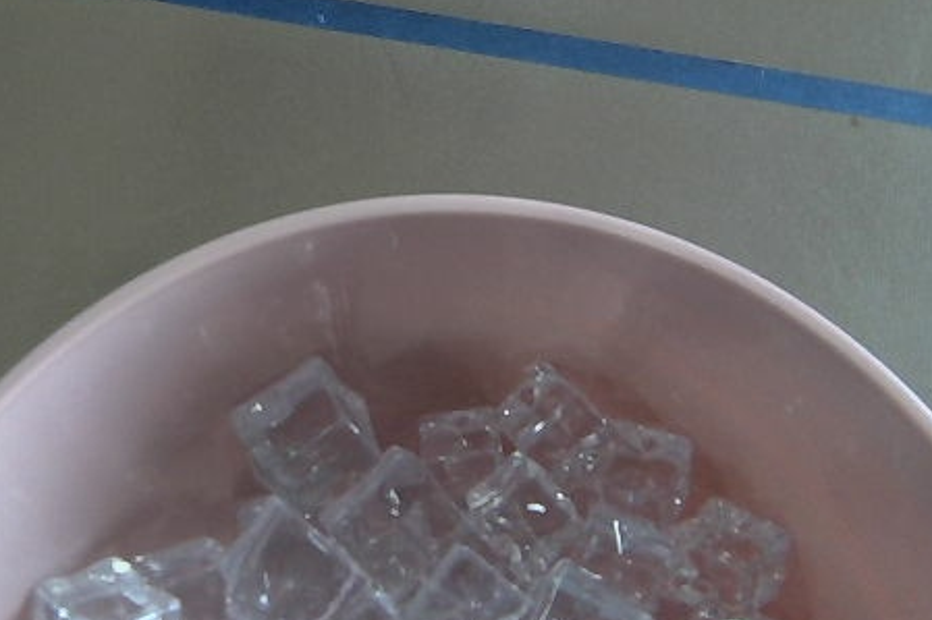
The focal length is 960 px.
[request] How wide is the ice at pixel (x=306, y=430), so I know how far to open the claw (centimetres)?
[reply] Approximately 2.7cm.
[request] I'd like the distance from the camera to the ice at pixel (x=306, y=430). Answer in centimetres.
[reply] Roughly 21.2cm.
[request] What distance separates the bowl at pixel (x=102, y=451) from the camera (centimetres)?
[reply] The bowl at pixel (x=102, y=451) sits about 18.6cm away.
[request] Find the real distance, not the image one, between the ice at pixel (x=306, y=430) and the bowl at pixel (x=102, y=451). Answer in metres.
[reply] Around 0.045m, point to point.
